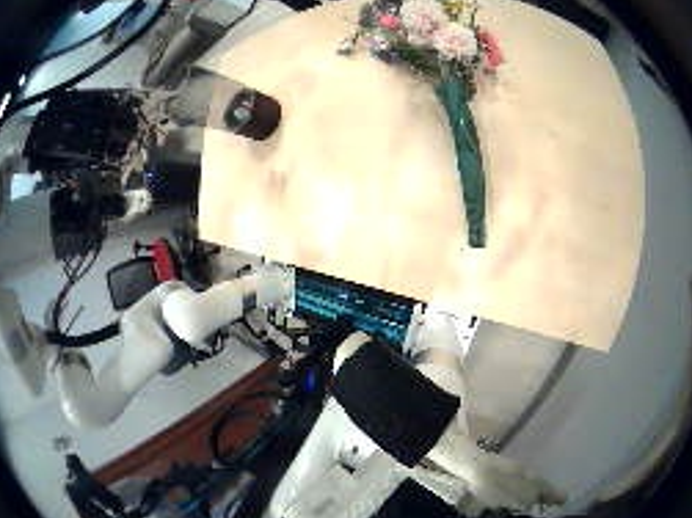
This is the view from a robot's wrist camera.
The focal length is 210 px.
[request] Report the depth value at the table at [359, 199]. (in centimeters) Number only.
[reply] 39.9
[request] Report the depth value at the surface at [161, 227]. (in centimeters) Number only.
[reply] 193.7
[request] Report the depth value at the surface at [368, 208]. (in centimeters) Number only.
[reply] 39.5
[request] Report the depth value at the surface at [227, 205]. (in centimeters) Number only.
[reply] 58.3
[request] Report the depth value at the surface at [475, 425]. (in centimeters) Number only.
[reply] 101.5
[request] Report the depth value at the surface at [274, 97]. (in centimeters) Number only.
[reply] 44.5
